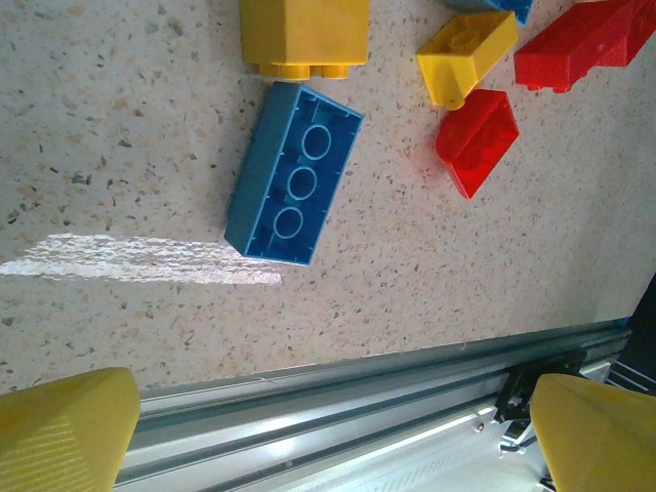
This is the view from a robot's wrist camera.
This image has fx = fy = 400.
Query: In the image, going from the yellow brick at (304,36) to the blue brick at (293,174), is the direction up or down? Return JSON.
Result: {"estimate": "down"}
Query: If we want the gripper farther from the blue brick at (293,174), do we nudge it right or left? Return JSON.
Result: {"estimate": "right"}
